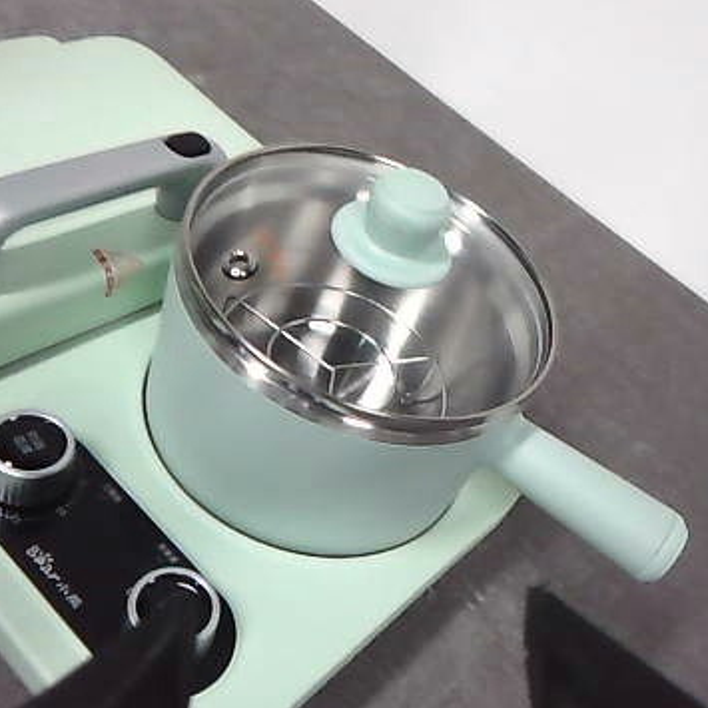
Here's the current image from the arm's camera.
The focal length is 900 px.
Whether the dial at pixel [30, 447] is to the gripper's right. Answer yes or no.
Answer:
No.
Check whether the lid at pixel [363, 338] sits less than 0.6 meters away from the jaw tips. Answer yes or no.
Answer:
Yes.
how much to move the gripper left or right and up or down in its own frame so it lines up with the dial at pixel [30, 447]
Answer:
123 millimeters left, 64 millimeters down.
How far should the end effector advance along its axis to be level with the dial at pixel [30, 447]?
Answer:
204 millimeters.
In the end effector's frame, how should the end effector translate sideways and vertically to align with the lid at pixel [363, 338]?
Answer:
2 millimeters right, 46 millimeters down.
